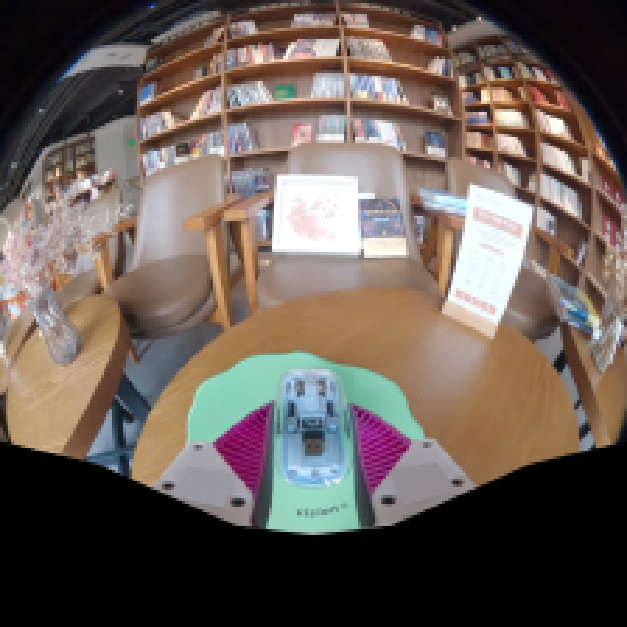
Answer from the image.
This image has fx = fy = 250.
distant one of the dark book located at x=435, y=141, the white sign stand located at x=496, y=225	the dark book
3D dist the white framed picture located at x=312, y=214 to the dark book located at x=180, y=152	1594 millimeters
